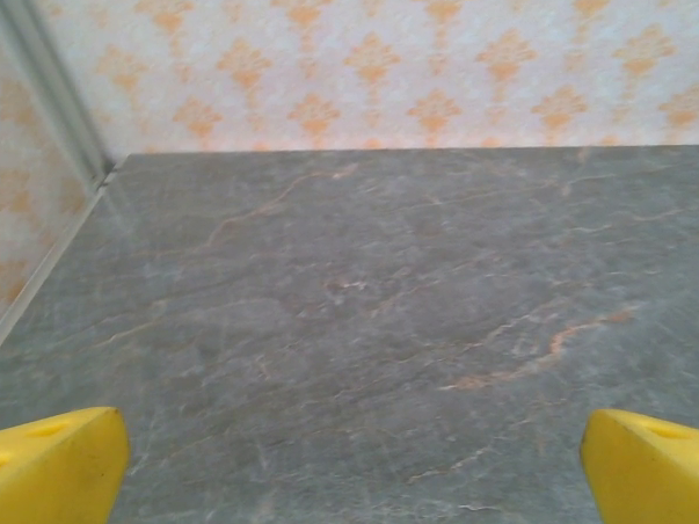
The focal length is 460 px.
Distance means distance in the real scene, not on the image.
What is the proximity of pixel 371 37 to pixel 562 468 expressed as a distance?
430 millimetres

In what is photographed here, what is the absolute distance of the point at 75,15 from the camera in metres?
0.479

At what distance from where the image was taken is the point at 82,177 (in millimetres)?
577

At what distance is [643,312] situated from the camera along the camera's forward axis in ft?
1.204

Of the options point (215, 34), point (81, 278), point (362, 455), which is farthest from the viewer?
point (215, 34)

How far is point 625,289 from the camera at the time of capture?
1.260ft

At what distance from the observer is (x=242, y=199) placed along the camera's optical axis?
1.629ft

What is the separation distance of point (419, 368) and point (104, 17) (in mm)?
481

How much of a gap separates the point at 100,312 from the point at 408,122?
1.268 ft

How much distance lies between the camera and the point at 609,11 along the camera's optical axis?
17.77 inches

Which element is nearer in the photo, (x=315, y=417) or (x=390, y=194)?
(x=315, y=417)

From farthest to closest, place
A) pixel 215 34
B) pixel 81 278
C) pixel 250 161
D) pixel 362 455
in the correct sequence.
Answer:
pixel 250 161 > pixel 215 34 > pixel 81 278 > pixel 362 455

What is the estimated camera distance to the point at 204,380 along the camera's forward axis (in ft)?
1.130

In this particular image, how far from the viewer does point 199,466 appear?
300mm

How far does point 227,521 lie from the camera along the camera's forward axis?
0.276m

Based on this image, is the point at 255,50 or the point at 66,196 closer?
the point at 255,50

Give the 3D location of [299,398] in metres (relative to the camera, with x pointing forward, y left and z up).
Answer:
(0.330, 0.036, -0.099)

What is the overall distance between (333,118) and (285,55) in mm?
89

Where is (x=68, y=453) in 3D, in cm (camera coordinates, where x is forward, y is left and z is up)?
(7.7, 4.8, -3.3)

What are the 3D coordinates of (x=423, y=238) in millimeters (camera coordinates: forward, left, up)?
(440, -72, 23)

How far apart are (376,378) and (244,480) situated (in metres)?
0.113

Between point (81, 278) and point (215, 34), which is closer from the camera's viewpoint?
point (81, 278)

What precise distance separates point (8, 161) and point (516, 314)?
1.716 feet
